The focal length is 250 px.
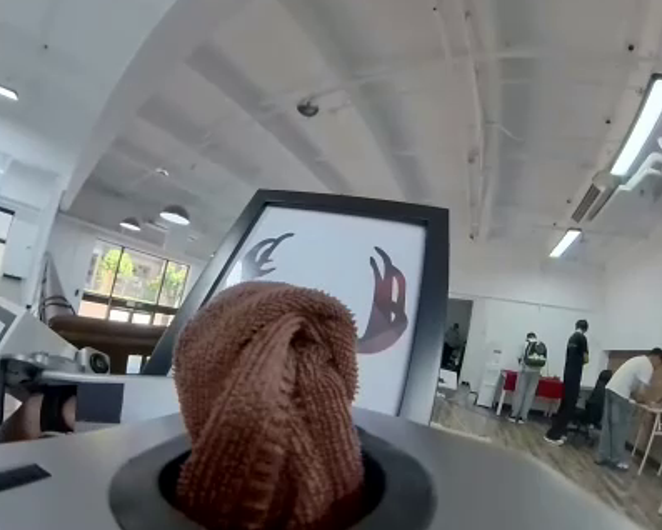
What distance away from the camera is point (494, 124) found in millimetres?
2535

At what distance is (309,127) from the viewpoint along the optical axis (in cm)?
366.6

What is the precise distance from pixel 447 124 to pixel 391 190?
7.262 feet

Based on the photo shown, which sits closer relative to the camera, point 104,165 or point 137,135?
point 137,135

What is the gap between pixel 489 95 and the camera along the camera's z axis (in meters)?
2.232

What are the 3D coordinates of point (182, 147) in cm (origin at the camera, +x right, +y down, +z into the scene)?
(-278.5, -234.4, 409.9)

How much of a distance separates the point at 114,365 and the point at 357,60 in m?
3.134

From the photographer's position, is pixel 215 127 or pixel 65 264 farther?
pixel 65 264

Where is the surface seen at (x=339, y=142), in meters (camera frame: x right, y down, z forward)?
(0.181, -1.980, 3.918)

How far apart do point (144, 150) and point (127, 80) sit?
438.2cm

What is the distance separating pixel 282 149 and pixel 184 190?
3609 millimetres

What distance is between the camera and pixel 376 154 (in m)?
4.031

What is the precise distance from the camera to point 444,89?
236.9cm

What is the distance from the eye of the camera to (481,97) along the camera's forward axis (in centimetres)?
228.1

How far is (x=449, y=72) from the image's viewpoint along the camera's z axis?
2141mm

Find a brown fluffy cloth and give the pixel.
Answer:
[270, 387]

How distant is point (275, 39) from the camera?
2.127m

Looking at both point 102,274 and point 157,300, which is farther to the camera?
point 157,300
